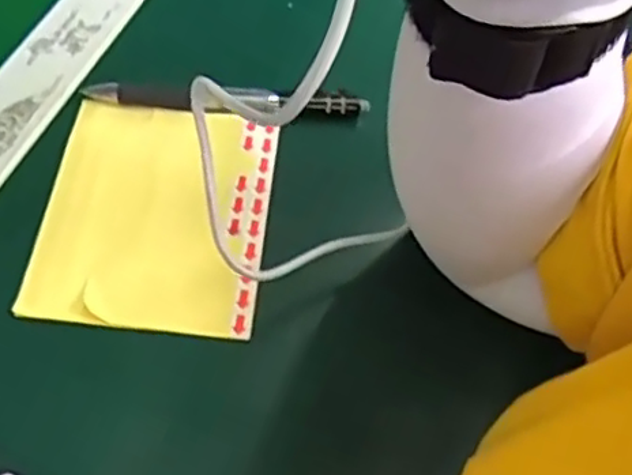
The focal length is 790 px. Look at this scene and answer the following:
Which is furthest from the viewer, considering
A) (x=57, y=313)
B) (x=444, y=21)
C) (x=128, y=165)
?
(x=128, y=165)

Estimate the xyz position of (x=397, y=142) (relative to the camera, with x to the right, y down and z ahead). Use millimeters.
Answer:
(29, -35, 285)

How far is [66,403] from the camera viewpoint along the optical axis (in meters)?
0.586

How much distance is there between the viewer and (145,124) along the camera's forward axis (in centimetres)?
39.5

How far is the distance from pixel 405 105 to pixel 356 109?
12.7cm

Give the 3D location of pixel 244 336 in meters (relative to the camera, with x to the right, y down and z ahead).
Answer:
(-0.031, 0.043, 0.338)

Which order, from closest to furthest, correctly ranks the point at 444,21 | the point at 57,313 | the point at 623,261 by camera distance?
1. the point at 444,21
2. the point at 623,261
3. the point at 57,313

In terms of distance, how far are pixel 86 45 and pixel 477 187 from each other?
23.7cm

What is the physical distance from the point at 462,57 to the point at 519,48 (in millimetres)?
16

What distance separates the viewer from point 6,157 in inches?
14.89

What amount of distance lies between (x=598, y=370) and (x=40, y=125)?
0.933 ft

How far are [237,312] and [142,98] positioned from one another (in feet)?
0.423

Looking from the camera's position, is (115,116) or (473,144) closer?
(473,144)

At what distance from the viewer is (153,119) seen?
0.397 m

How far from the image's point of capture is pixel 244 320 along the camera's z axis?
34.0cm

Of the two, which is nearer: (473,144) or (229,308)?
(473,144)

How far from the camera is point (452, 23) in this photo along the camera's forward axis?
0.200 m

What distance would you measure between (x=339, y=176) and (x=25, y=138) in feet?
0.518

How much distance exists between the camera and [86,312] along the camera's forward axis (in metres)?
0.334

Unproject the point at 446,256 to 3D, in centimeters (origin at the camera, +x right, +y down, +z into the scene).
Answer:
(5.2, 0.8, 31.5)

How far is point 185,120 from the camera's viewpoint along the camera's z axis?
397mm

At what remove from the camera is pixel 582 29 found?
0.638ft

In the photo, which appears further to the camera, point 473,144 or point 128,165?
point 128,165
